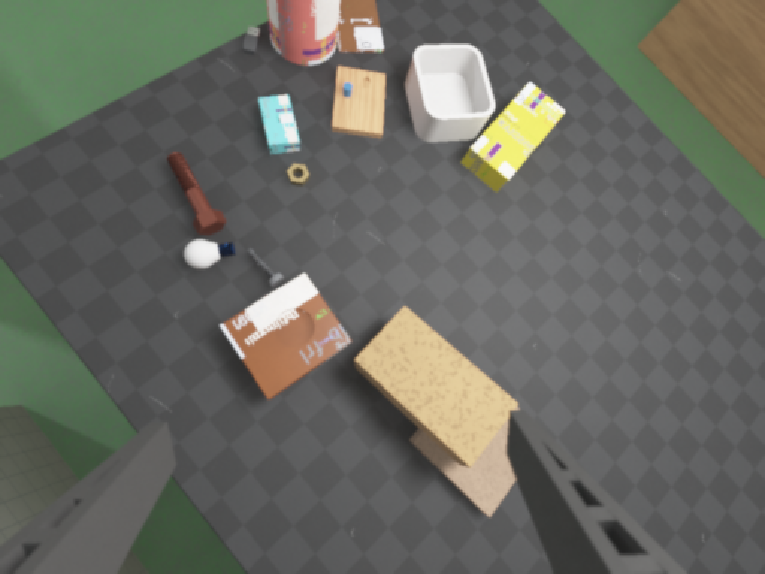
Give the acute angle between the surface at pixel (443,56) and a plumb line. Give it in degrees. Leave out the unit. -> 1
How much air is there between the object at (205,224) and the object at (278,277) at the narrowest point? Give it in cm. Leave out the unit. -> 3
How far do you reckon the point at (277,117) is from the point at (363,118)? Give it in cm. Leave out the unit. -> 9
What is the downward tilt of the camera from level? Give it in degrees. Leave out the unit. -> 73
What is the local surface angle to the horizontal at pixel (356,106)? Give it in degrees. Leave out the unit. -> 0
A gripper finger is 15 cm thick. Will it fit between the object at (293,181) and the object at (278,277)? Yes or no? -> No
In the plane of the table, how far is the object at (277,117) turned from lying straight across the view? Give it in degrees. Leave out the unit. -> 75
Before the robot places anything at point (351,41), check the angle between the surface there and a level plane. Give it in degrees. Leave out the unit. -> 0
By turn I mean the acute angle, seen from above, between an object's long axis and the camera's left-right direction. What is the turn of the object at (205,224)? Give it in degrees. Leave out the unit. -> 59
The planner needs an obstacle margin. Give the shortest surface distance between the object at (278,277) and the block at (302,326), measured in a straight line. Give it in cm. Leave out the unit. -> 1
